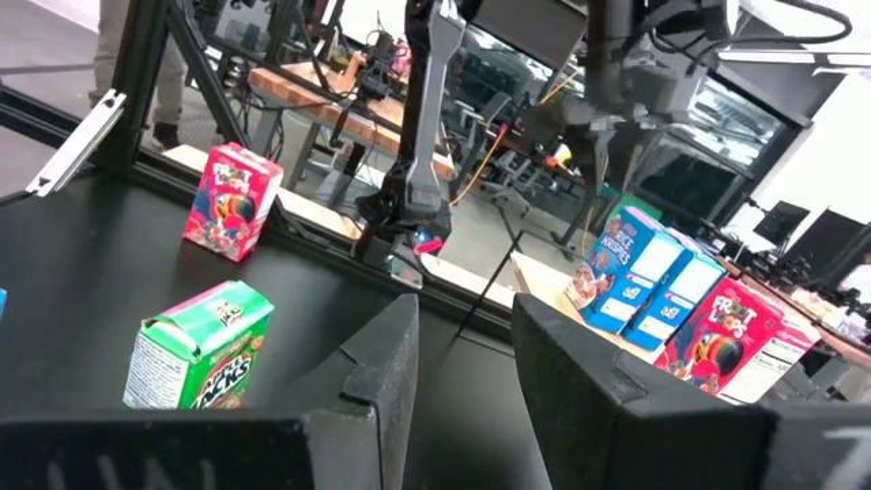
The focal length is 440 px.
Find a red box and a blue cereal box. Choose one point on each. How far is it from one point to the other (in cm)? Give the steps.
Red box: pixel (240, 181), depth ≈ 49.4 cm
Blue cereal box: pixel (633, 253), depth ≈ 45.9 cm
Offset across the image ≈ 43.2 cm
Depth offset = 49.4 − 45.9 = 3.5 cm
Straight-line distance = √(offset across the image² + depth offset²) = √(43.2² + 3.5²) = 43.3 cm
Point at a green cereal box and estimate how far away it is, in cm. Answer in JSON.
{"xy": [200, 339], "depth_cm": 24.4}
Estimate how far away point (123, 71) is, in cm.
51.8
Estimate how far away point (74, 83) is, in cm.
261.3
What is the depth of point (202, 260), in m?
0.507
